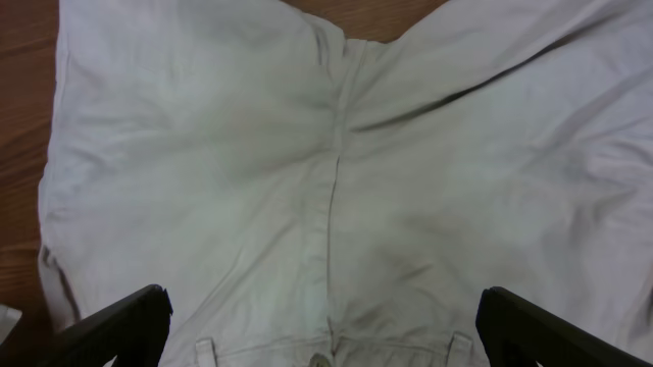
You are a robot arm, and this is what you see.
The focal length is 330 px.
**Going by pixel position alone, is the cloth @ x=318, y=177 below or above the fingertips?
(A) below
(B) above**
B

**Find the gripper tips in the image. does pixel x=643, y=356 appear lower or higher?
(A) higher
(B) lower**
B

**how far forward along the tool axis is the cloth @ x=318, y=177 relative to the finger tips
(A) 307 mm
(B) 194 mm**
B

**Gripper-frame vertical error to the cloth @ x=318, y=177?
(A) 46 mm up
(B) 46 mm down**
B

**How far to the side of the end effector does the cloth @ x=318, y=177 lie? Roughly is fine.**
5 mm left.

